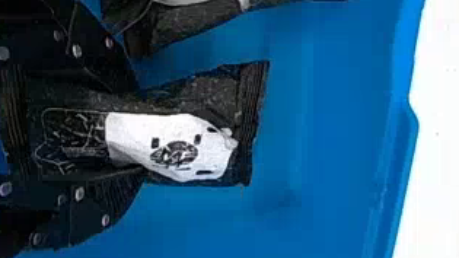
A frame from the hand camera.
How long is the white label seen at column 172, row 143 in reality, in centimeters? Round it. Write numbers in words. Six centimetres
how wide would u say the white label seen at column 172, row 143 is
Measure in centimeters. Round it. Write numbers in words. Three centimetres
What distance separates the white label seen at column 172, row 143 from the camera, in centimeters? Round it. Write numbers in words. Fourteen centimetres
